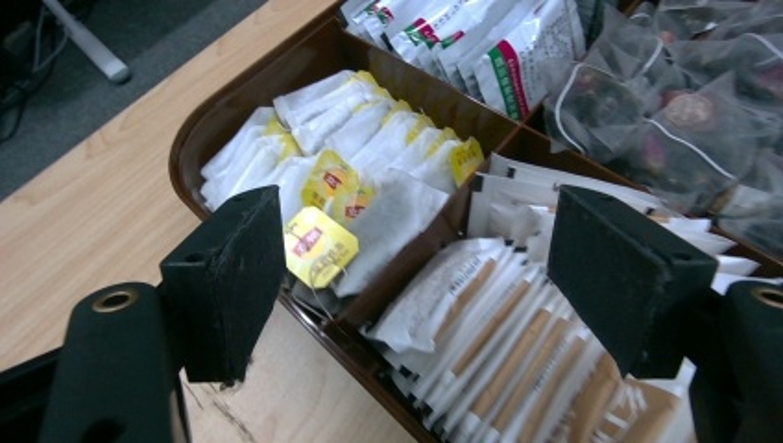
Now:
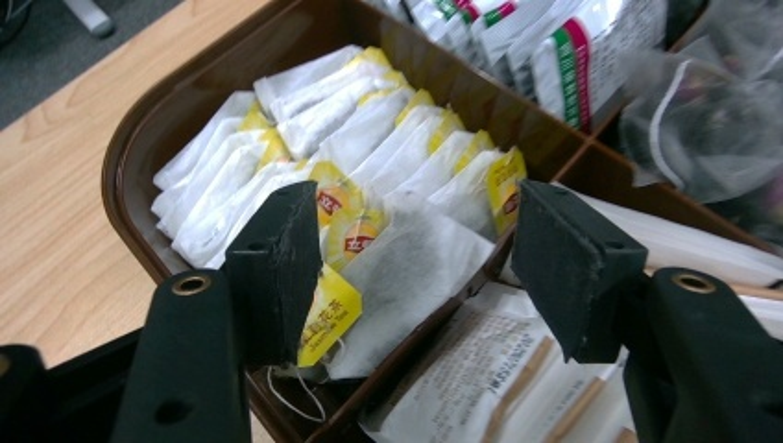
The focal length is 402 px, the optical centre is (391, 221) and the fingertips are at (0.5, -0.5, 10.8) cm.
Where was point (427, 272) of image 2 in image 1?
[403, 217]
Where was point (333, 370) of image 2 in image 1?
[339, 291]
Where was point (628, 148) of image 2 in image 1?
[548, 129]
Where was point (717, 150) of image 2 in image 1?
[603, 124]
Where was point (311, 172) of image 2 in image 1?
[319, 158]
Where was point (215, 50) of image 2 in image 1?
[242, 78]
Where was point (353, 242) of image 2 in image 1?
[352, 210]
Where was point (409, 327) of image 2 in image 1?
[391, 254]
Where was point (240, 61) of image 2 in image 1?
[262, 85]
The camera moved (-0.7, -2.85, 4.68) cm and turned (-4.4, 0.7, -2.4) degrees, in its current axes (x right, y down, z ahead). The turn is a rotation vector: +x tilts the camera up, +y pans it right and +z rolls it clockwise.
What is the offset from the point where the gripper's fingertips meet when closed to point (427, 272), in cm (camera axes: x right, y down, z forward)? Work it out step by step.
In image 1: (403, 217)
Lens distortion: small
Corrected for the turn = (403, 217) rotated by (4.4, -0.7, 2.4) degrees = (399, 186)
Shift in y = 186 - 272 = -86 px
Pixels from centre = 186 - 221 = -35 px
Depth = (focal length * move down - pixels from centre * move ahead) / shift = (402 * (-2.85) - (-35) * 4.68) / (-86) = (-1145.7 - (-163.8)) / (-86) = -981.9 / (-86) = 11.4 cm
Right of the camera = (x - centre x) * depth / focal length = (427 - 391) * 11.4 / 402 = 1.0 cm
Down from the camera = (y - centre y) * depth / focal length = (272 - 221) * 11.4 / 402 = 1.4 cm
Offset = (right, down, depth) - fingertips = (1.0, 1.4, 11.4) - (0.5, -0.5, 10.8) = (0.5, 1.9, 0.6) cm
Would the fingertips close on that exact spot? no
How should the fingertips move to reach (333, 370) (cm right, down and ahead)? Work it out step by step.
In image 1: (339, 291)
Lens distortion: small
Corrected for the turn = (339, 291) rotated by (4.4, -0.7, 2.4) degrees = (332, 257)
Shift in y = 257 - 370 = -113 px
Pixels from centre = 257 - 221 = 36 px
Depth = (focal length * move down - pixels from centre * move ahead) / shift = (402 * (-2.85) - 36 * 4.68) / (-113) = (-1145.7 - 168.48) / (-113) = -1314.18 / (-113) = 11.6 cm
Right of the camera = (x - centre x) * depth / focal length = (333 - 391) * 11.6 / 402 = -1.7 cm
Down from the camera = (y - centre y) * depth / focal length = (370 - 221) * 11.6 / 402 = 4.3 cm
Offset = (right, down, depth) - fingertips = (-1.7, 4.3, 11.6) - (0.5, -0.5, 10.8) = (-2.2, 4.8, 0.8) cm
Would the fingertips close on that exact spot? no
